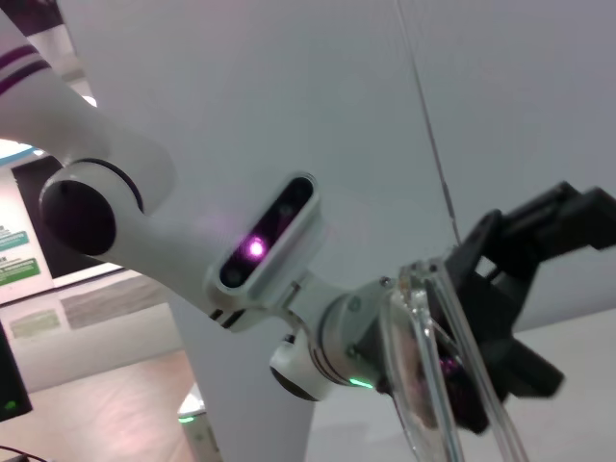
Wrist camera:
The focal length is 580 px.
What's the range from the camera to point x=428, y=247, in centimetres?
Depth: 71.9cm.

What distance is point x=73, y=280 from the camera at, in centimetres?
Its depth is about 357.6cm.

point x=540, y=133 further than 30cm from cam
Yes

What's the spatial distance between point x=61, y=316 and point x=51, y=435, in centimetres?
approx 111.5cm

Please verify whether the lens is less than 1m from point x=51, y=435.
No

